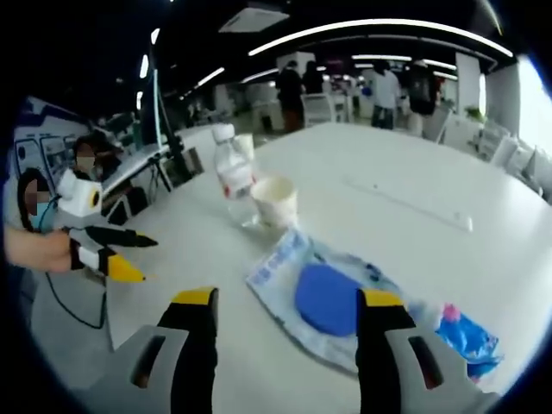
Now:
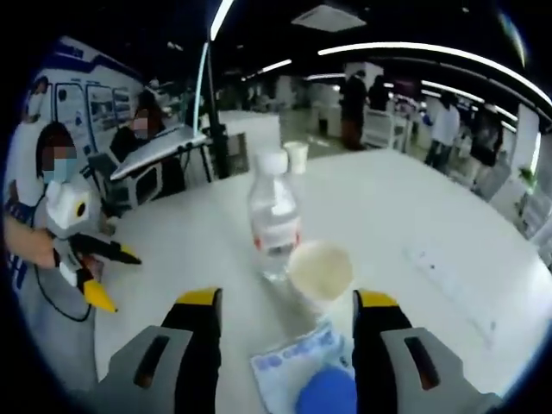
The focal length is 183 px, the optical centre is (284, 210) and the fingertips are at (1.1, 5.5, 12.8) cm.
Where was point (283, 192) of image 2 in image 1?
[235, 153]
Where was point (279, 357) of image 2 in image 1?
[267, 269]
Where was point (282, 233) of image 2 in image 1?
[242, 176]
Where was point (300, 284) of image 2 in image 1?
[262, 198]
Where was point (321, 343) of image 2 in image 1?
[294, 246]
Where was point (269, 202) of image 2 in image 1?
[228, 161]
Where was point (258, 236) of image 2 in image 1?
[226, 185]
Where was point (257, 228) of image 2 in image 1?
[224, 178]
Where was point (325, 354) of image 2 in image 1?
[302, 255]
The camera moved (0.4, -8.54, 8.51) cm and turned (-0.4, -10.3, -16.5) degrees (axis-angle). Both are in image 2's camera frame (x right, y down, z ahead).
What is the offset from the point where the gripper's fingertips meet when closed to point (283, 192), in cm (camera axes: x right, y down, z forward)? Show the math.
Match in image 1: (235, 153)
Lens distortion: too large to triangulate
Estimated depth ~ 17.3 cm
Right of the camera = (x - centre x) * depth / focal length = (283 - 284) * 17.3 / 183 = -0.1 cm
Down from the camera = (y - centre y) * depth / focal length = (192 - 210) * 17.3 / 183 = -1.7 cm
From the fingertips = (right, down, depth) - fingertips = (-0.1, -1.7, 17.3) - (1.1, 5.5, 12.8) = (-1.2, -7.2, 4.5) cm
Is that point where the fingertips would close? no
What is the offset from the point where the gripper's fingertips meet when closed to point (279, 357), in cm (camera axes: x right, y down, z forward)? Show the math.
Match in image 1: (267, 269)
Lens distortion: too large to triangulate
Estimated depth ~ 14.7 cm
Right of the camera ~ -0.6 cm
Down from the camera ~ 15.6 cm
From the fingertips = (right, down, depth) - fingertips = (-0.6, 15.6, 14.7) - (1.1, 5.5, 12.8) = (-1.7, 10.1, 1.9) cm
Is that point where the fingertips would close? no
